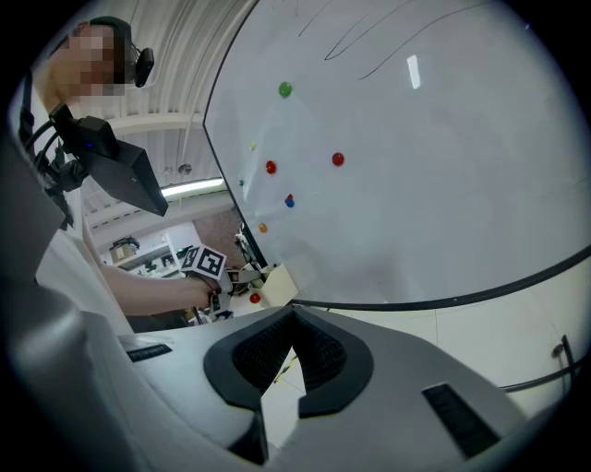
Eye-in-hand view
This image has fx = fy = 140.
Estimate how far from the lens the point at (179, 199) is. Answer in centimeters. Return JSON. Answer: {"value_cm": 236.7}
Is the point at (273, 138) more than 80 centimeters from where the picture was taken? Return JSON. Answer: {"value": false}
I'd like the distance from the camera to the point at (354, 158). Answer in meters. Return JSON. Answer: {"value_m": 0.211}
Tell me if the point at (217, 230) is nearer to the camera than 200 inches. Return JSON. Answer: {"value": true}
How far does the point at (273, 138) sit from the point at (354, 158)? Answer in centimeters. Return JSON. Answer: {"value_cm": 21.6}
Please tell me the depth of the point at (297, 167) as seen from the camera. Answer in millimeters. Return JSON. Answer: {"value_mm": 295}
